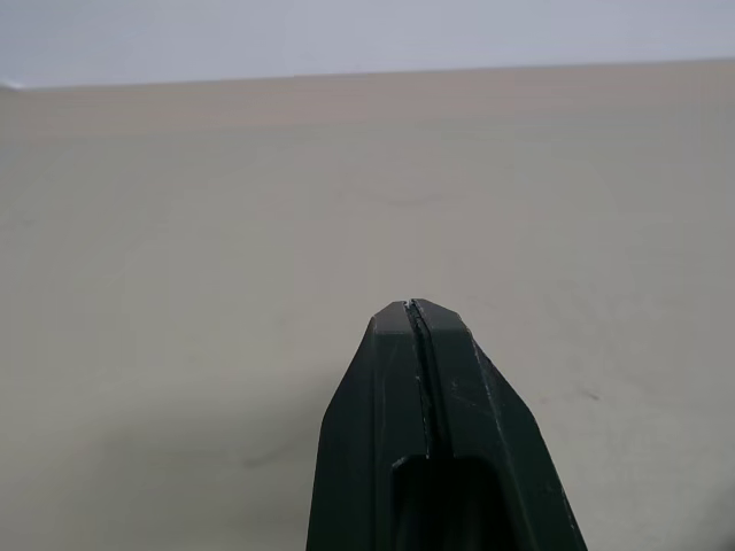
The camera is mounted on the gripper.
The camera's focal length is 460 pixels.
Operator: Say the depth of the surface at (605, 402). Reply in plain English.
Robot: 15.6 centimeters.
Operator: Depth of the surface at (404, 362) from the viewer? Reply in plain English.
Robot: Its depth is about 7.2 centimeters.
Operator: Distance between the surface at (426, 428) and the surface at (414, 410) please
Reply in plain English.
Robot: I get 0.3 centimeters.
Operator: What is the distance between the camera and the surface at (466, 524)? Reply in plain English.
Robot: Roughly 6.1 centimeters.
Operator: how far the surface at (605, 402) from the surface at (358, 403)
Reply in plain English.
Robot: The distance is about 12.5 centimeters.
